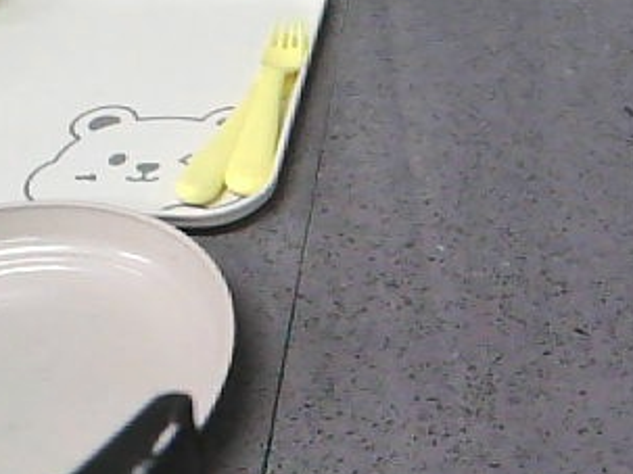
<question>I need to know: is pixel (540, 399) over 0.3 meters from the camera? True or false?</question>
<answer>True.</answer>
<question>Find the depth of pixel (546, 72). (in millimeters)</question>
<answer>590 millimeters.</answer>
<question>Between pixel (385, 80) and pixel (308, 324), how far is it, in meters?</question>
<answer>0.20 meters.</answer>
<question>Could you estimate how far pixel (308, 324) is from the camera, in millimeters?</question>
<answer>446 millimeters.</answer>
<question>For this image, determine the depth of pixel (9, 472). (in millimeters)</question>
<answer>401 millimeters.</answer>
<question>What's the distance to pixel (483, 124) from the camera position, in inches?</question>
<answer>22 inches.</answer>
